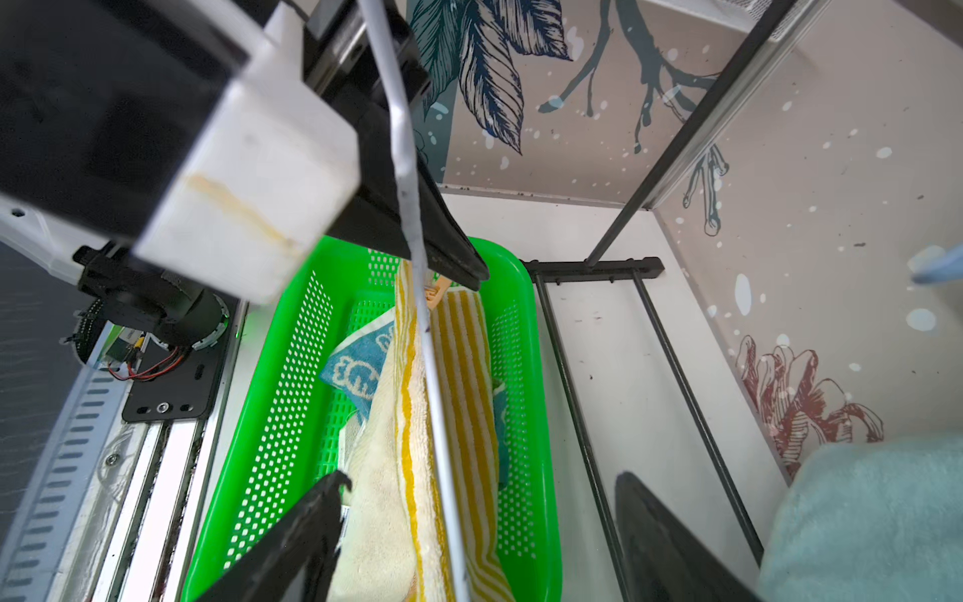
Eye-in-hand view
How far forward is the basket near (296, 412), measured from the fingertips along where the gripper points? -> Ignoring sideways offset, the basket near (296, 412) is ahead of the fingertips along the tool axis by 7 in.
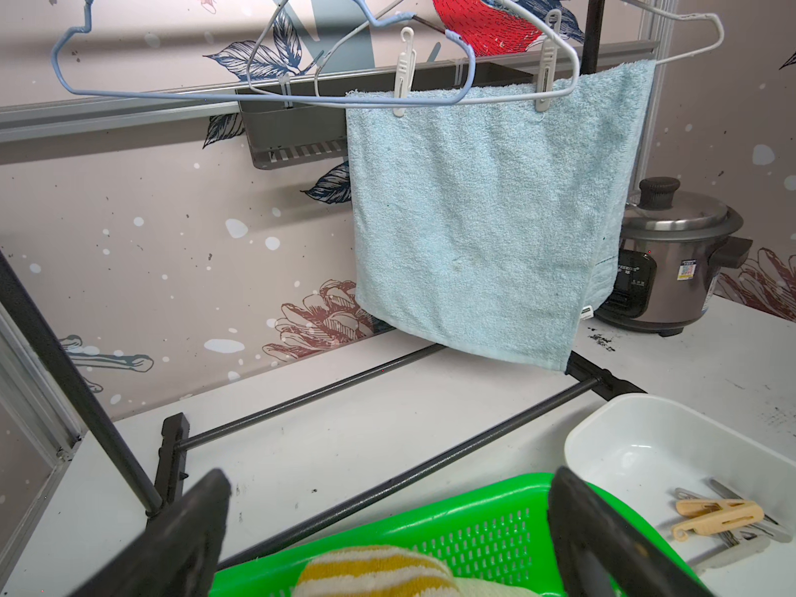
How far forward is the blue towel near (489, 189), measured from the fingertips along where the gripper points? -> Ignoring sideways offset, the blue towel near (489, 189) is ahead of the fingertips along the tool axis by 13 in.
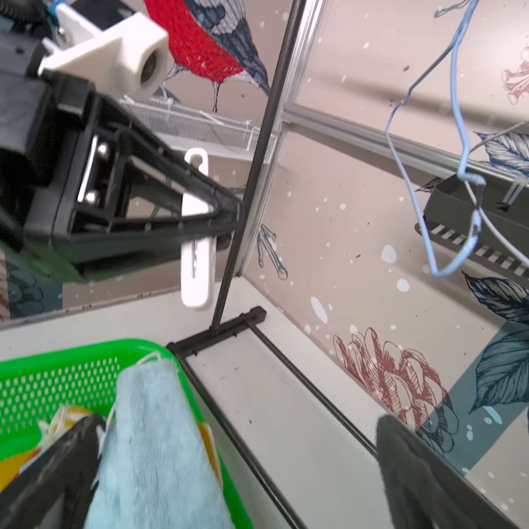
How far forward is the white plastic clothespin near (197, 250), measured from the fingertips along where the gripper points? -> Ignoring sideways offset, the white plastic clothespin near (197, 250) is ahead of the fingertips along the tool axis by 3 in.
